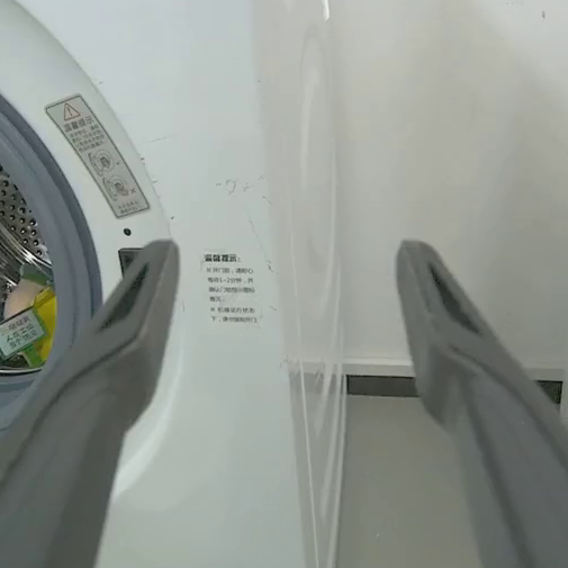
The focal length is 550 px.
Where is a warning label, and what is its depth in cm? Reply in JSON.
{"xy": [72, 116], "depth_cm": 34.3}
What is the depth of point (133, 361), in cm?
8.5
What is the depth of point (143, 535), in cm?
43.5
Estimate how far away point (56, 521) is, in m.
0.062
